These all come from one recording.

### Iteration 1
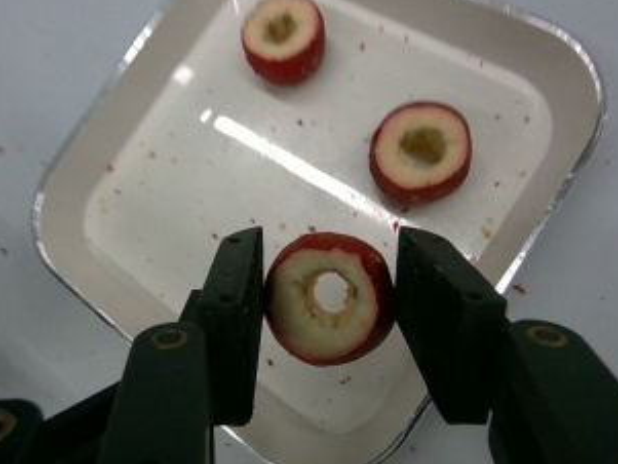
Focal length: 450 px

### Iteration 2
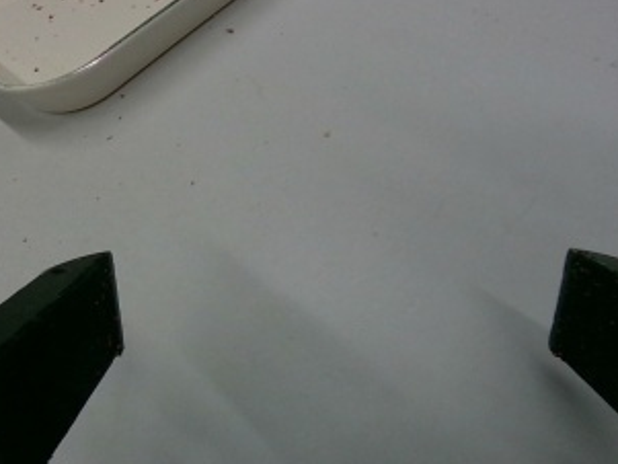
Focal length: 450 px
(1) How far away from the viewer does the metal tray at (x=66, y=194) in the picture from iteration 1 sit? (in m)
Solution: 0.167 m
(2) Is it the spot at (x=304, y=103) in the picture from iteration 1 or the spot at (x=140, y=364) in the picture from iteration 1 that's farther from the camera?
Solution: the spot at (x=304, y=103) in the picture from iteration 1
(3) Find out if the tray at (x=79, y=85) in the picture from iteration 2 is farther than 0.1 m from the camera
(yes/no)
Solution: yes
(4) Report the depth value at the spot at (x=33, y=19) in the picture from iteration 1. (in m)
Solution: 0.206 m
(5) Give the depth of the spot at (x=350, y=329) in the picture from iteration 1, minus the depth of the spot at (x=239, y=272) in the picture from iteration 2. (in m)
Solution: -0.040 m
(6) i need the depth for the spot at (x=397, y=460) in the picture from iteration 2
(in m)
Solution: 0.096 m
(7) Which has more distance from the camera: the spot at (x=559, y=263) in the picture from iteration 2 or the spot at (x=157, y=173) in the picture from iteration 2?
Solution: the spot at (x=157, y=173) in the picture from iteration 2
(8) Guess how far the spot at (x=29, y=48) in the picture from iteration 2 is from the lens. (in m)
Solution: 0.186 m
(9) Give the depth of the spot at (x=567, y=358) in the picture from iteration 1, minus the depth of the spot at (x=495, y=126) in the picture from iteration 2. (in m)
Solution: -0.081 m
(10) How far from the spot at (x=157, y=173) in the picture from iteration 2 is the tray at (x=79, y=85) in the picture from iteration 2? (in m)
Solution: 0.044 m
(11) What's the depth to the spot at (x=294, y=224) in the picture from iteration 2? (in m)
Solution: 0.130 m
